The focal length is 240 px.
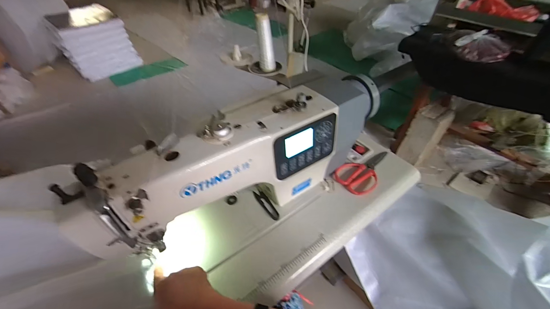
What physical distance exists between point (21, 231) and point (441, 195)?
1.106 meters

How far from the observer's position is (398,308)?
64.8cm

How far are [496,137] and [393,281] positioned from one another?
1.530 meters

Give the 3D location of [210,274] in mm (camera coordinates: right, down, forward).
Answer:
(-120, 225, 445)

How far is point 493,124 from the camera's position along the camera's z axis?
1.607 metres

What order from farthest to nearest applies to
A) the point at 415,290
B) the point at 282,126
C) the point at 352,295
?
the point at 352,295, the point at 415,290, the point at 282,126

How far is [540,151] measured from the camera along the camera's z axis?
55.87 inches

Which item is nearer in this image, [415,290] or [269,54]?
[415,290]

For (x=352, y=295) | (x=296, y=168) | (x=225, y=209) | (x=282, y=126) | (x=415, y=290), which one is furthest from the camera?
(x=352, y=295)

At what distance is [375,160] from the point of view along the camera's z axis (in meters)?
0.655

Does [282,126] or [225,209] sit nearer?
[282,126]

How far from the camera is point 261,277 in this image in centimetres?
44.4

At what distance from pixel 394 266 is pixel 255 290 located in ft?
1.571

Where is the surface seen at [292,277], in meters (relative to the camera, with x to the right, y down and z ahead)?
(0.033, 0.235, 0.454)

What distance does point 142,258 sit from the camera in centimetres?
46.3

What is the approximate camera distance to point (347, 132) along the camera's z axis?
0.606 m

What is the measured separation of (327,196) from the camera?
57.8 centimetres

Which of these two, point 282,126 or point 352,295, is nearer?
point 282,126

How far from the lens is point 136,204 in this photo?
1.020 feet

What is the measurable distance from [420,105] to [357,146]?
101.0cm

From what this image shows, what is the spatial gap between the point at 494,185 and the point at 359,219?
1471 mm

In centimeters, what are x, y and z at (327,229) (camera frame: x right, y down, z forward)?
(11.5, 16.3, 51.5)

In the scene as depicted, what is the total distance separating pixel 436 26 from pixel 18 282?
1.857 meters
